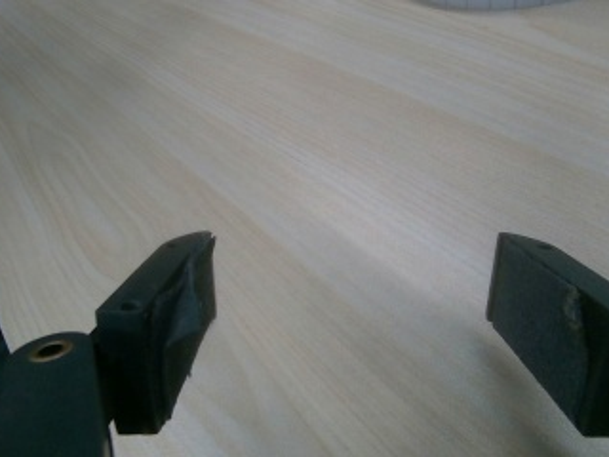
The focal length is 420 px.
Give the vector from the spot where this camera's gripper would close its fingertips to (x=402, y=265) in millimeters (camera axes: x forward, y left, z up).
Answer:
(29, -22, -6)

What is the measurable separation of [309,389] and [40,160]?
21.4 cm

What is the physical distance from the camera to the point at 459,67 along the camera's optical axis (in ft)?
0.558

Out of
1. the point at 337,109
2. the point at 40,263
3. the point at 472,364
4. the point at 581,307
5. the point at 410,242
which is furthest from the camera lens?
the point at 40,263

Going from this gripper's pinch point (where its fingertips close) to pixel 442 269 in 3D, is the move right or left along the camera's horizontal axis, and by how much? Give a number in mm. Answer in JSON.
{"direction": "right", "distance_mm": 34}

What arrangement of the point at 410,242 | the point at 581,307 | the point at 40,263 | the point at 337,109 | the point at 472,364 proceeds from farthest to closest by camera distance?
the point at 40,263 → the point at 337,109 → the point at 410,242 → the point at 472,364 → the point at 581,307

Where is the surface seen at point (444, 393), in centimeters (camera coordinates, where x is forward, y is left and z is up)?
(11.9, -4.1, -4.8)

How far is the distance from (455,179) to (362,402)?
0.272 feet

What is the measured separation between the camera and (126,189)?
0.208 m

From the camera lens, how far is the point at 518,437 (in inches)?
4.27

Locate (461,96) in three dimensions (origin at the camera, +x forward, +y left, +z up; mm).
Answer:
(163, -63, 53)

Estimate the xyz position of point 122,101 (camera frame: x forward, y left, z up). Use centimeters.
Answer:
(24.4, 10.7, 7.4)

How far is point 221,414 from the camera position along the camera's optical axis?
140 mm

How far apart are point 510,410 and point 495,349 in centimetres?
1.6

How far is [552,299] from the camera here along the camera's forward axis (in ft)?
0.248

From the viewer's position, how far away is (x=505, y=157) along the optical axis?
0.145 metres

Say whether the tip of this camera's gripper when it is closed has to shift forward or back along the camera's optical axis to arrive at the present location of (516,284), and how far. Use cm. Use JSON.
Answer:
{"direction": "back", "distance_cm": 2.5}

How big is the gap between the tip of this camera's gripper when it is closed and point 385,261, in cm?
3.6

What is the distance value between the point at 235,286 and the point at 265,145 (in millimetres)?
67

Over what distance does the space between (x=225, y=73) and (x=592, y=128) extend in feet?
0.563

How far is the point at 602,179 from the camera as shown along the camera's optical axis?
13.0 cm

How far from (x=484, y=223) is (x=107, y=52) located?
0.265 meters

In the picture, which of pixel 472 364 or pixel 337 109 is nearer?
pixel 472 364

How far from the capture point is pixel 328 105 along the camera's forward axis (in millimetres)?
186

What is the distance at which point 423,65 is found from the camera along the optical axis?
17.7 centimetres

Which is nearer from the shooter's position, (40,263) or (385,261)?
(385,261)
